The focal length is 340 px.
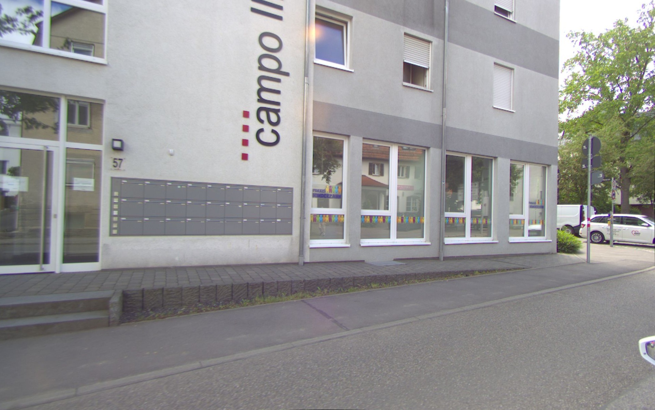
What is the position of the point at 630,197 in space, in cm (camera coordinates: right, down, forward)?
(3298, -101, 3687)

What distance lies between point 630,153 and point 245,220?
107 feet

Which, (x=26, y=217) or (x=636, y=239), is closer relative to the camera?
(x=26, y=217)

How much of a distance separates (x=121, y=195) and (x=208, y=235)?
5.54 feet

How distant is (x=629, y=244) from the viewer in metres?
15.3

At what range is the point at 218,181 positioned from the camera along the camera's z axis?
272 inches

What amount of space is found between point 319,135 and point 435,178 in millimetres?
3742

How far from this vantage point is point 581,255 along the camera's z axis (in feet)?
37.0

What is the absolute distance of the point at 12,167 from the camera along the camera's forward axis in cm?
733

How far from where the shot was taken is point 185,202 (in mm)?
6614

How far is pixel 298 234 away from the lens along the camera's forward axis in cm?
762

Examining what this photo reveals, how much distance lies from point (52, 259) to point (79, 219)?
2.96 m

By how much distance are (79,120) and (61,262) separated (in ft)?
13.2

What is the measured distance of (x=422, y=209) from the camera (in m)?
9.64

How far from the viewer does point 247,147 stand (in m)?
7.17

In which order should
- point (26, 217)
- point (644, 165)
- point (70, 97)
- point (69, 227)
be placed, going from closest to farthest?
point (70, 97) → point (26, 217) → point (69, 227) → point (644, 165)

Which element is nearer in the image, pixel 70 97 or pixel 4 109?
pixel 70 97

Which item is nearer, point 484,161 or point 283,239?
point 283,239

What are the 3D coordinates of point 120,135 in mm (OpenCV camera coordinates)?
(-3802, -1262, 6108)

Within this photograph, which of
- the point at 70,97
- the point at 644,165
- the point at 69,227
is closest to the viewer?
the point at 70,97

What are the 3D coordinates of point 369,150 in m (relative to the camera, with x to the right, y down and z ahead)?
(1.25, -1.74, 10.69)

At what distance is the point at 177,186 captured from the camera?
659cm

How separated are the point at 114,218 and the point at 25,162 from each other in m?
3.68
